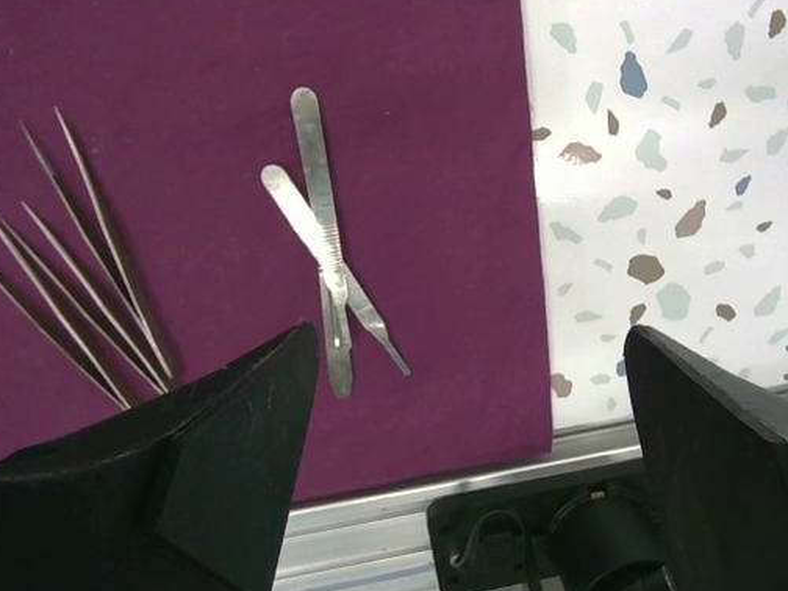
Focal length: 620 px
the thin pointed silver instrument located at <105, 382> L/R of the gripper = left
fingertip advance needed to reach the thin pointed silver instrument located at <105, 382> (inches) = 2.6
